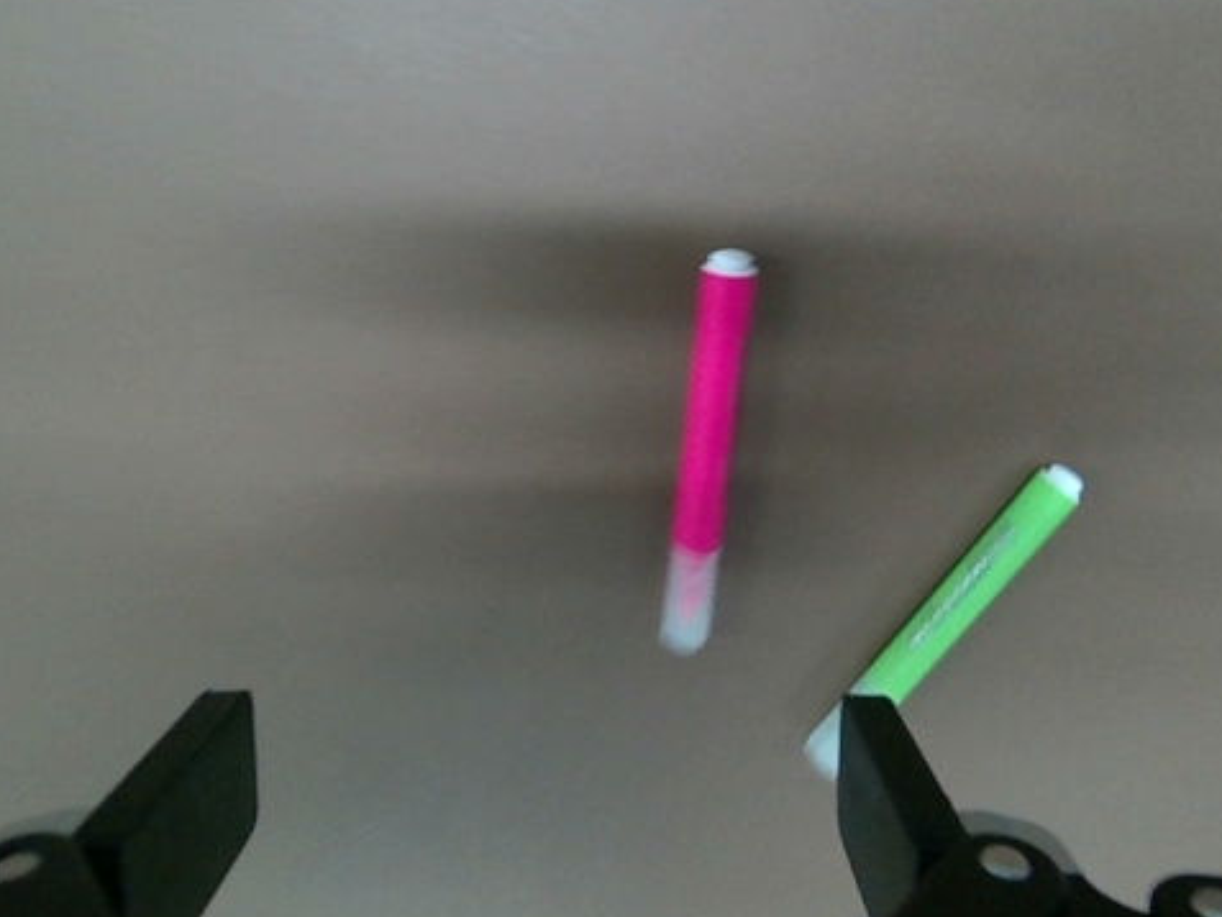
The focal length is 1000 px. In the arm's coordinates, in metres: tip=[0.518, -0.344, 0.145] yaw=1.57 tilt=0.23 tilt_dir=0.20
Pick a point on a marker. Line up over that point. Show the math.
Marker: pixel (713, 434)
Where the gripper would land: (555, 389)
Gap right in the picture ≈ 0.048 m
Gap up in the picture ≈ -0.012 m
Picture right, in the arm's axes = (cos(yaw), sin(yaw)) = (cos(1.57), sin(1.57)) = (0.001, 1.000)
Picture up, in the arm's axes = (-sin(yaw), cos(yaw)) = (-1.000, 0.001)
Move = gap right × picture right + gap up × picture up = 0.048 × (0.001, 1.000) + (-0.012) × (-1.000, 0.001) = (0.012, 0.048) m
Target = tip + move = (0.518, -0.344) + (0.012, 0.048) = (0.530, -0.296) m
Distance to move = √(0.012² + 0.048²) = 0.049 m
Lined up before the move (within 0.02 m)? 0.049 ≥ 0.02, so no
